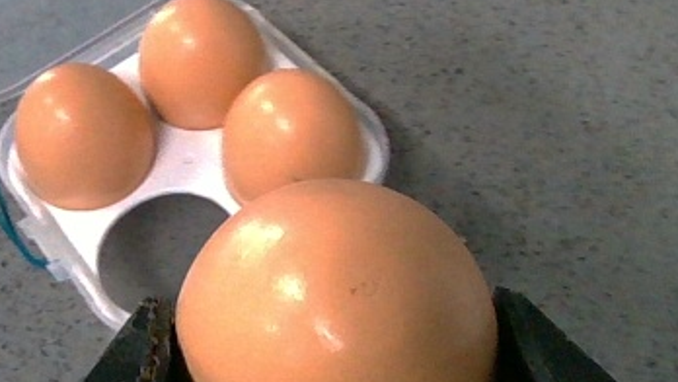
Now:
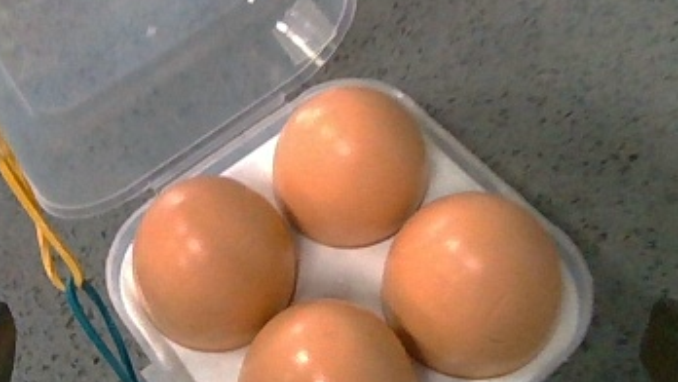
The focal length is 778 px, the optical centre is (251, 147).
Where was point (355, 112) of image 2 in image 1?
[199, 11]
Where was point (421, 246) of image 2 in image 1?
[244, 109]
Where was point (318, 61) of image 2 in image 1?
out of view
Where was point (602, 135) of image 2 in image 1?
[436, 54]
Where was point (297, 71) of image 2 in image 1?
out of view
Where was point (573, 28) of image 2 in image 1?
out of view
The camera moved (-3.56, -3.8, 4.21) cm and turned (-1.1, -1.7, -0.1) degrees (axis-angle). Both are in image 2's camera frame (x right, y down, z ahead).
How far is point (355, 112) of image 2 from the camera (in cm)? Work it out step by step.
In image 1: (199, 11)
Lens distortion: small
With the camera's turn undone = (199, 11) rotated by (1.1, 1.7, 0.1) degrees = (222, -4)
Shift in x = 222 - 355 = -133 px
Pixels from centre = 222 - 251 = -29 px
Depth = (focal length × move right - pixels from centre × move ahead) / shift = (778 × (-3.56) - (-29) × 4.21) / (-133) = (-2769.68 - (-122.09)) / (-133) = -2647.59 / (-133) = 19.9 cm
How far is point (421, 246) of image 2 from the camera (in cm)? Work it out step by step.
In image 1: (244, 109)
Lens distortion: small
With the camera's turn undone = (244, 109) rotated by (1.1, 1.7, 0.1) degrees = (267, 94)
Shift in x = 267 - 421 = -154 px
Pixels from centre = 267 - 251 = 16 px
Depth = (focal length × move right - pixels from centre × move ahead) / shift = (778 × (-3.56) - 16 × 4.21) / (-154) = (-2769.68 - 67.36) / (-154) = -2837.04 / (-154) = 18.4 cm
